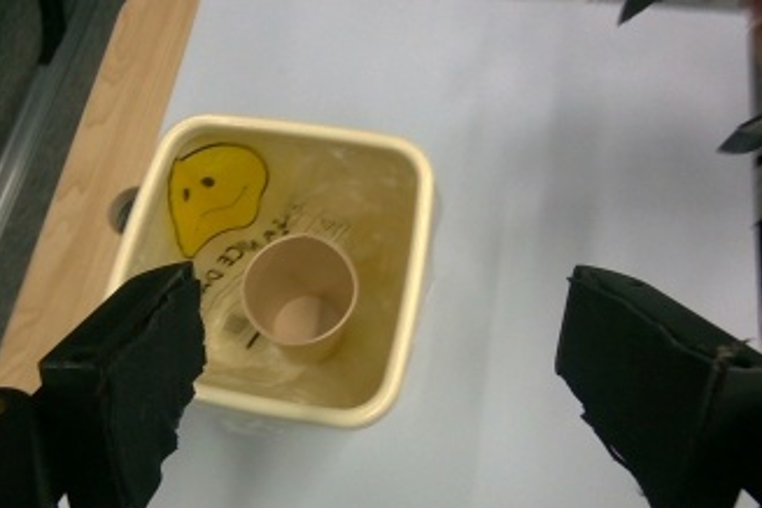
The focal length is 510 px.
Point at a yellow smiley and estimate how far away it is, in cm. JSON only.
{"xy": [217, 178], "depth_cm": 31.3}
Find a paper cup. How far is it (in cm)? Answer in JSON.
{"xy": [301, 276], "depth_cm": 36.6}
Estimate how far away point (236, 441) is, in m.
0.380
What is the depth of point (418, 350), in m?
0.385
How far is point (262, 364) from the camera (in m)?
0.379
